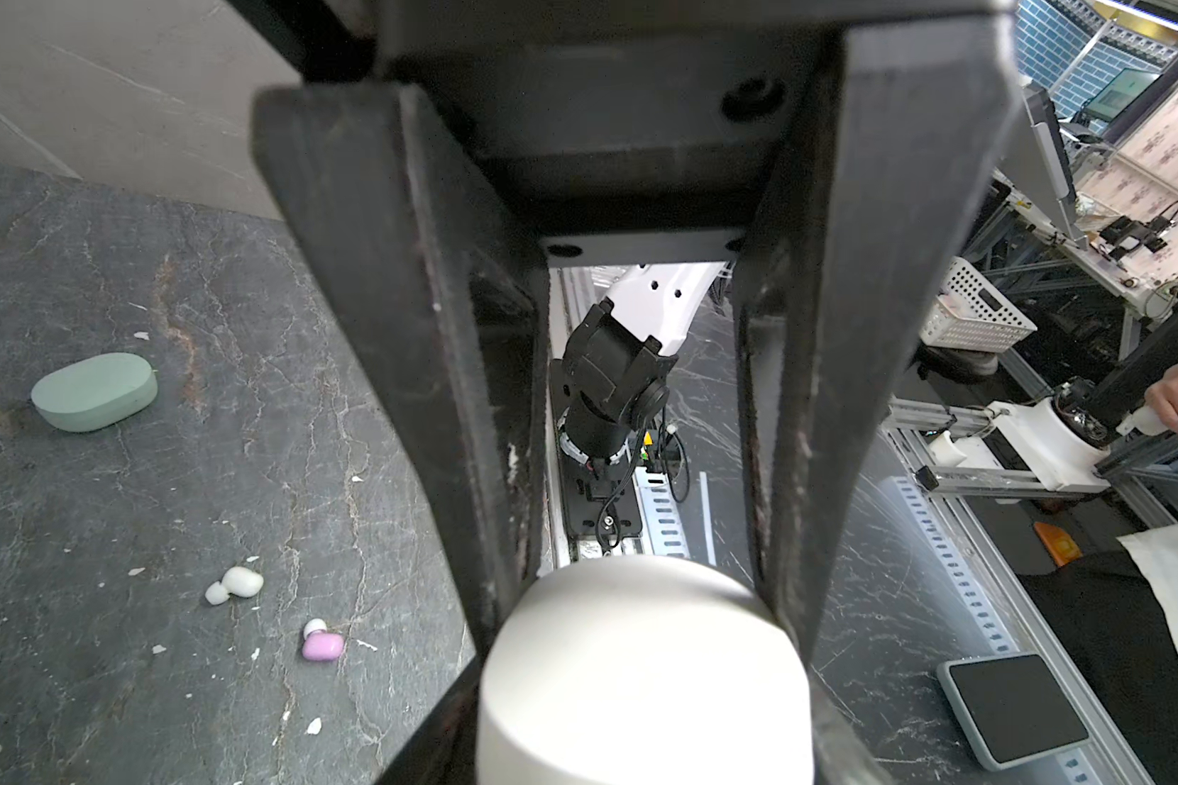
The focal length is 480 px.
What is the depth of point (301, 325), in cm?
44.7
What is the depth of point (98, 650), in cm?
26.5
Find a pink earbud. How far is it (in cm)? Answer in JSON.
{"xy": [322, 645], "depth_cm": 29.3}
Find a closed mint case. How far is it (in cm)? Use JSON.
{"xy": [95, 391], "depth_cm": 32.4}
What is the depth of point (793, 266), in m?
0.060
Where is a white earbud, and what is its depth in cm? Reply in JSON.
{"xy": [235, 583], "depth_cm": 29.5}
